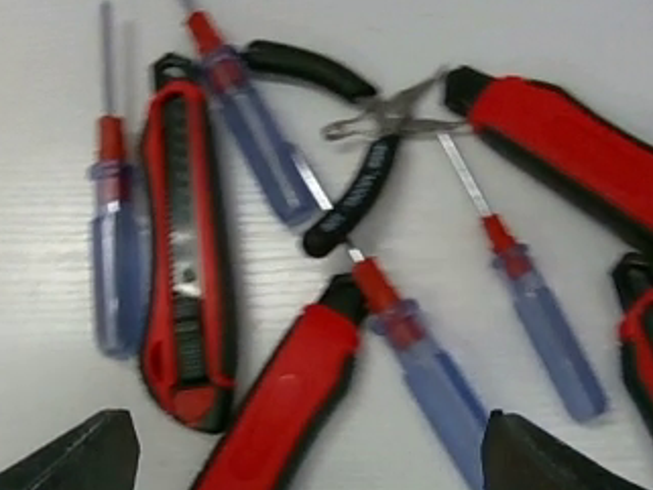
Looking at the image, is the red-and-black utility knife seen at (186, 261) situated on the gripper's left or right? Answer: left
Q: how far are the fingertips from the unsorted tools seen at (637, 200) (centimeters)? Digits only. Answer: 19.0
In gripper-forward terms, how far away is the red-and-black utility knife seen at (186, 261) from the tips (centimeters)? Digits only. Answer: 14.3
